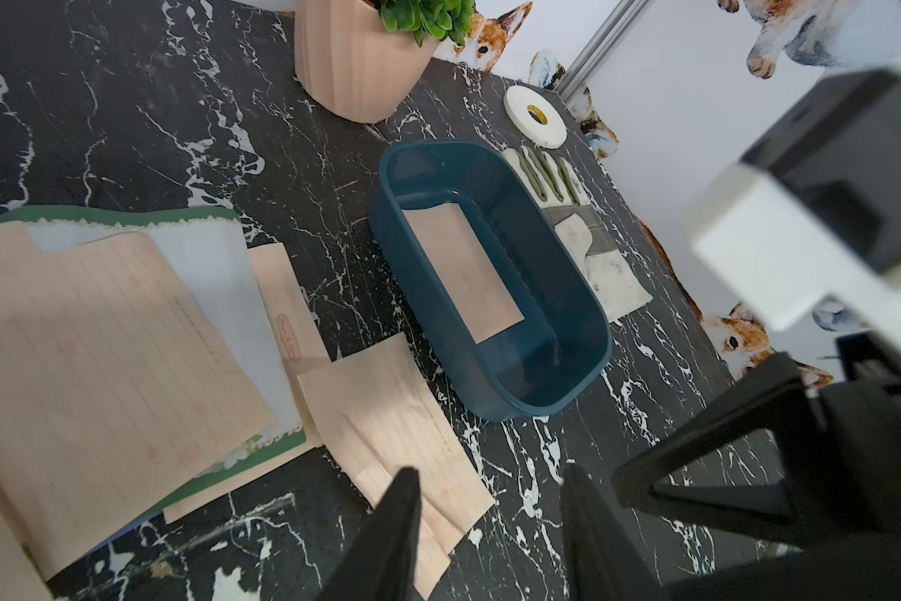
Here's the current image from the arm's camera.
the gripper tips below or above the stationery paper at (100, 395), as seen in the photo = Below.
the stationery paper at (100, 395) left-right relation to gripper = Left.
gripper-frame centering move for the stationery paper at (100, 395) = 19.6 cm to the left, 5.7 cm down.
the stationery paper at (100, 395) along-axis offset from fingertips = 8.7 cm.
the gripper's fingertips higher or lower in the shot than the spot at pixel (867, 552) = Higher.
